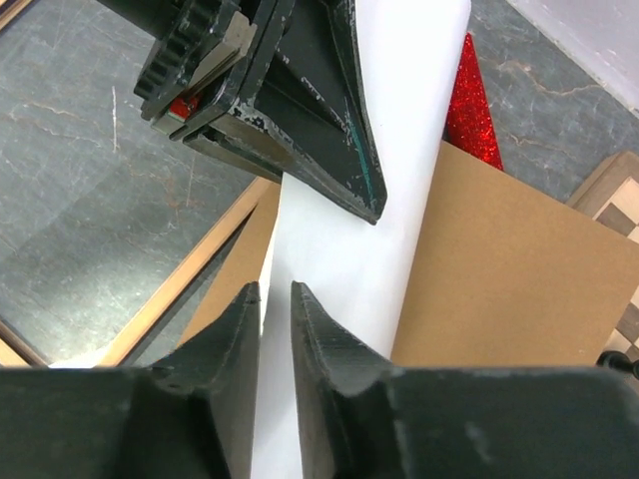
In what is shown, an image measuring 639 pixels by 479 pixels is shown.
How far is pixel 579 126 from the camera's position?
461 millimetres

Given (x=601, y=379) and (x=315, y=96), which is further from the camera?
(x=315, y=96)

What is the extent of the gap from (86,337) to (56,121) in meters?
0.21

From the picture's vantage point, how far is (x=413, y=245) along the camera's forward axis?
0.659ft

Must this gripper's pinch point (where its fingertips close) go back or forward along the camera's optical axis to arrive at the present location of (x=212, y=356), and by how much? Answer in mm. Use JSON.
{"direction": "back", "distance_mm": 67}

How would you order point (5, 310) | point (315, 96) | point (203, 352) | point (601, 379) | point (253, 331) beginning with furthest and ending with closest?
point (5, 310) → point (315, 96) → point (253, 331) → point (203, 352) → point (601, 379)

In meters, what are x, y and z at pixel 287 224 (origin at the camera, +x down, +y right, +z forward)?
(-0.006, -0.014, 0.178)

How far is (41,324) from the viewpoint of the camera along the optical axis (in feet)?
1.19

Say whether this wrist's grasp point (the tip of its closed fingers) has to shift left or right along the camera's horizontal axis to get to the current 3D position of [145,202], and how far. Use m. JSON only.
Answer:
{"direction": "left", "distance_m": 0.149}

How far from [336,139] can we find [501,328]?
10.56 inches

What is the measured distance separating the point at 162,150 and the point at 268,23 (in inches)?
12.11

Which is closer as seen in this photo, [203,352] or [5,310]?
[203,352]

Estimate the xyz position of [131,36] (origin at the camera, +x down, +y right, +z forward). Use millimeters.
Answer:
(-207, -191, 420)

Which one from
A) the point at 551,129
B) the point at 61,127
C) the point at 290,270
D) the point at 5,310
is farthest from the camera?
the point at 551,129

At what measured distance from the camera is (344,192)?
17.1 cm

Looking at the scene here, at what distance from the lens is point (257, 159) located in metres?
0.18

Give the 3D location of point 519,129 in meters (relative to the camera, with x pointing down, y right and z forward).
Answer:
(-0.111, 0.199, 0.452)

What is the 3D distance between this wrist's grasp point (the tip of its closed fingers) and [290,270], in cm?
2.8

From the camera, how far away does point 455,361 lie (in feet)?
1.19

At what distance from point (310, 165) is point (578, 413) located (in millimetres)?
134

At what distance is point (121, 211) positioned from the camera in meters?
0.39

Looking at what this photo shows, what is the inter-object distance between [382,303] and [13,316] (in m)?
0.35

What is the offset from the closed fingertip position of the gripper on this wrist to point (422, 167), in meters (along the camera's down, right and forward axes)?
(-0.049, 0.060, 0.045)

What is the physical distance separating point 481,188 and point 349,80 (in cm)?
24.2

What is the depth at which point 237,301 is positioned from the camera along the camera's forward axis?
0.12 m

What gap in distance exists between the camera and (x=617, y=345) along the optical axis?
39.7 centimetres
